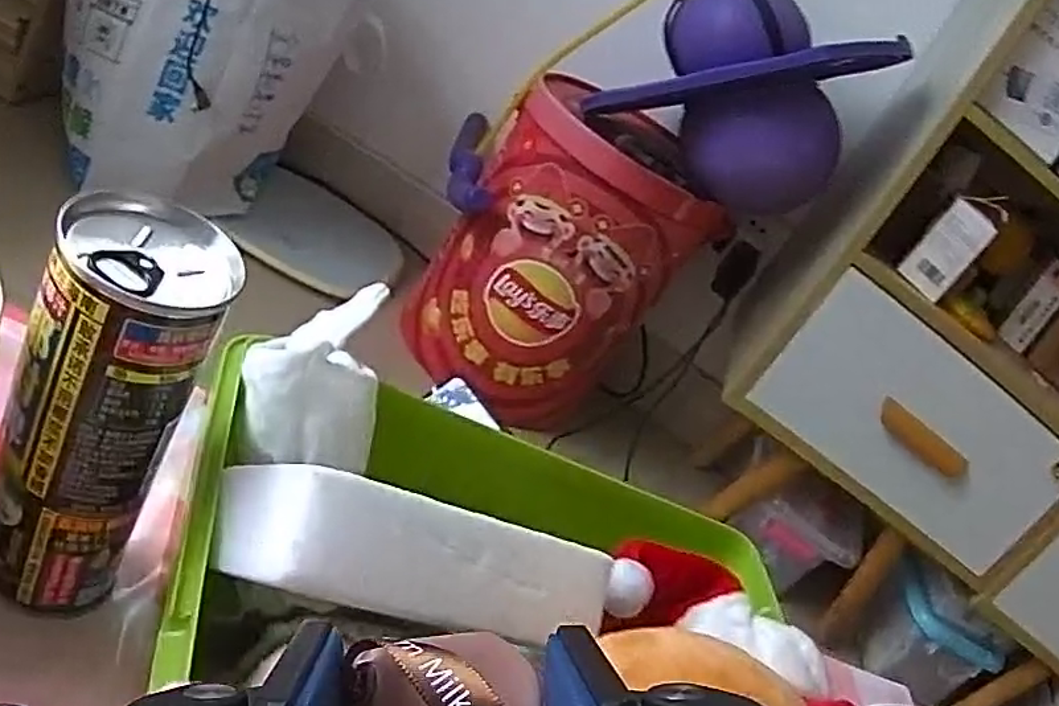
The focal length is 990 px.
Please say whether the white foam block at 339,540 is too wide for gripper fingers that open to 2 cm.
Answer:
Yes
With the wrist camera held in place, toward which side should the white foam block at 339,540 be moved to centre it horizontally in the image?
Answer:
Right
